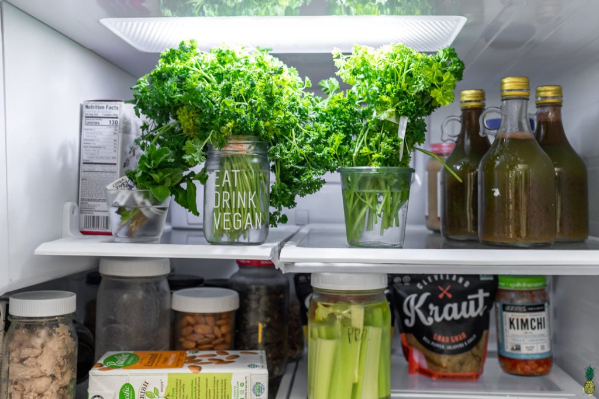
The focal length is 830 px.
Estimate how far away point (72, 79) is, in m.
1.193
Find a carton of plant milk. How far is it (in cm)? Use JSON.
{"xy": [104, 158], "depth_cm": 119.6}
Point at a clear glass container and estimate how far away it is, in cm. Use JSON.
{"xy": [515, 177], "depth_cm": 109.2}
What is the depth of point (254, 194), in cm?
109.3
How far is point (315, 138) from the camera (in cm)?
109.4
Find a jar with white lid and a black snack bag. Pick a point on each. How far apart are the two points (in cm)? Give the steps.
Jar with white lid: at (133, 305), depth ≈ 119.6 cm
Black snack bag: at (445, 323), depth ≈ 124.1 cm
Difference in the image plane ≈ 46.0 cm
Depth difference = 124.1 − 119.6 = 4.5 cm
Straight-line distance = √(difference in the image plane² + depth difference²) = √(46.0² + 4.5²) = 46.2 cm
